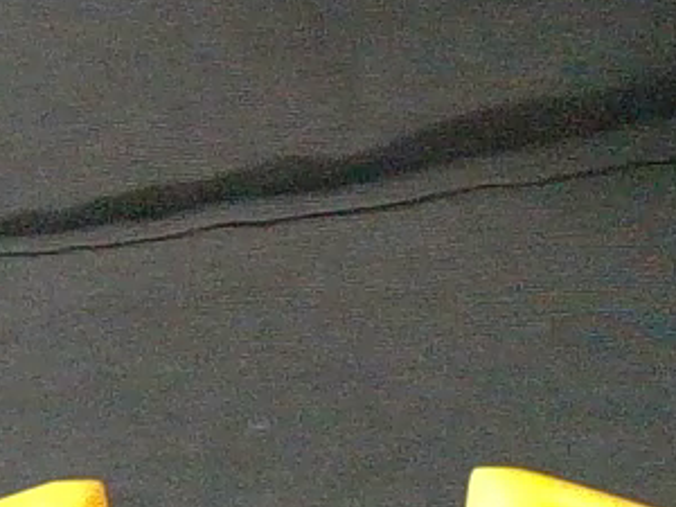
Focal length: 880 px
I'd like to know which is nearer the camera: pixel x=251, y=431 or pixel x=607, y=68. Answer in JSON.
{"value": "pixel x=607, y=68"}
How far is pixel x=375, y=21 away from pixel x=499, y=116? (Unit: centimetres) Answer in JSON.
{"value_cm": 2.5}
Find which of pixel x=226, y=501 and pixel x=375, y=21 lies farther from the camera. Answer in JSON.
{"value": "pixel x=226, y=501"}
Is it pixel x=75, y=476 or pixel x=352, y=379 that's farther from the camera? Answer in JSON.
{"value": "pixel x=75, y=476"}
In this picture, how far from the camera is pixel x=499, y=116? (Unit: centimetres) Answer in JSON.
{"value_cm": 13.6}
